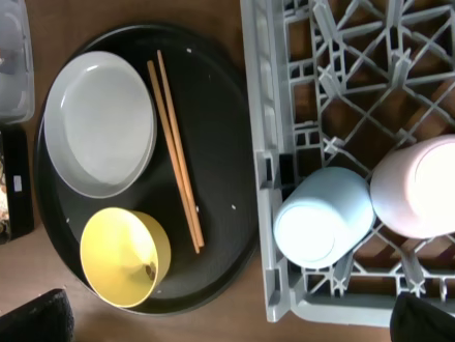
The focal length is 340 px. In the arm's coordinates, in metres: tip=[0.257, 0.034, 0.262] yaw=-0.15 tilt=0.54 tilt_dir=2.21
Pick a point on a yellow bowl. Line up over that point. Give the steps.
Yellow bowl: pixel (125, 247)
Spot straight below the gripper: (317, 221)
Gap right in the image: about -0.264 m
Gap up in the image: about -0.069 m
Image right, in the arm's axes = (cos(yaw), sin(yaw)) = (cos(-0.15), sin(-0.15)) = (0.989, -0.149)
Image up, in the arm's axes = (-sin(yaw), cos(yaw)) = (0.149, 0.989)
Move = gap right * image right + gap up * image up = -0.264 * (0.989, -0.149) + (-0.069) * (0.149, 0.989) = (-0.271, -0.029) m
Goal = tip + move = (0.257, 0.034) + (-0.271, -0.029) = (-0.014, 0.005) m
Distance to move = sqrt((-0.271)^2 + (-0.029)^2) = 0.273 m
Lined up already (within 0.02 m)? 0.273 >= 0.02, so no
